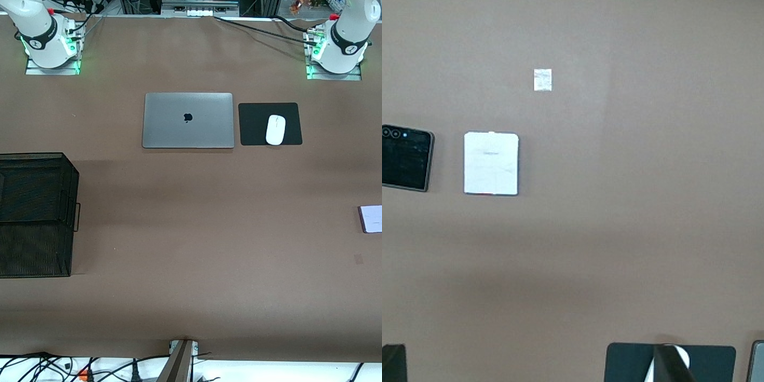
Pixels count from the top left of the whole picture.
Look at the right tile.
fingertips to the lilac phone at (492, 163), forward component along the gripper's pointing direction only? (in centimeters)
42.6 cm.
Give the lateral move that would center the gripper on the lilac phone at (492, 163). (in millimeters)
Close to 80 mm to the left.
